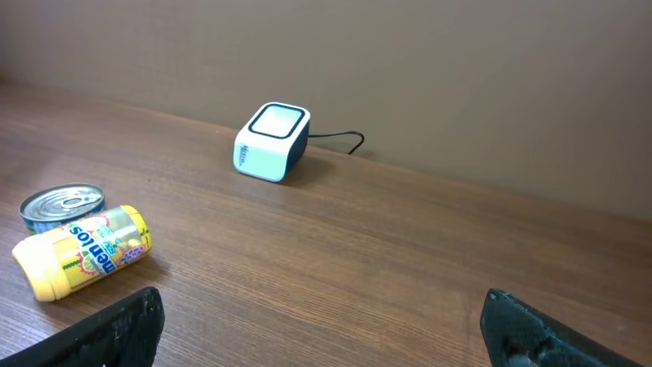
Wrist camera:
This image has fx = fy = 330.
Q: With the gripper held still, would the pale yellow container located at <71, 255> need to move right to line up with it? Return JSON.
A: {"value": true}
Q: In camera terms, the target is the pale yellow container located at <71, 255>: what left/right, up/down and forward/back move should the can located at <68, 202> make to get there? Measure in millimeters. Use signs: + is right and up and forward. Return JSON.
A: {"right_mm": 66, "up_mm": -39, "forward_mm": -81}
